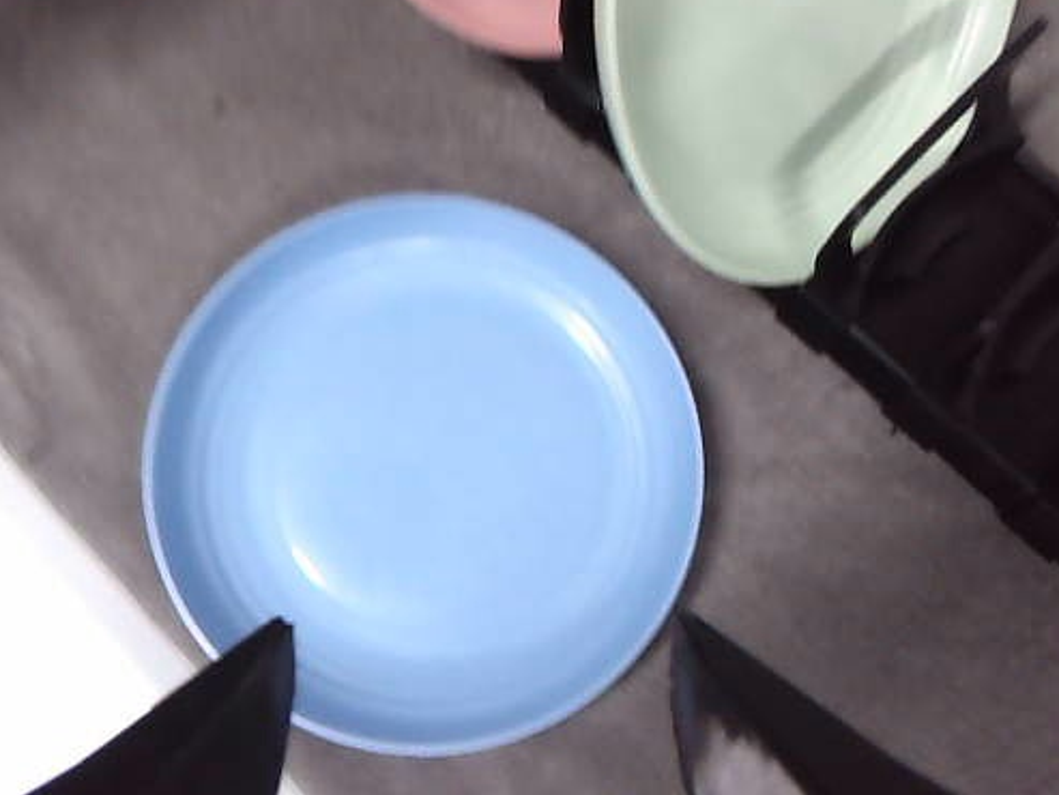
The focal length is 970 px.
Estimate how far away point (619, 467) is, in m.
0.365
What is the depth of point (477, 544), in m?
0.361
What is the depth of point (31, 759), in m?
0.347
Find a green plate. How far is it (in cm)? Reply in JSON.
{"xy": [787, 41], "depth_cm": 35.7}
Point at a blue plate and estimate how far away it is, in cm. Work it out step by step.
Position in the image: (424, 450)
Opposite edges: (209, 297), (643, 648)
Span in pixels = √((643 − 209)² + (648 − 297)²) = 558 px
Real span ≈ 20.3 cm
Depth = focal length × real span / span in pixels = 970 × 20.3 / 558 = 35.3 cm
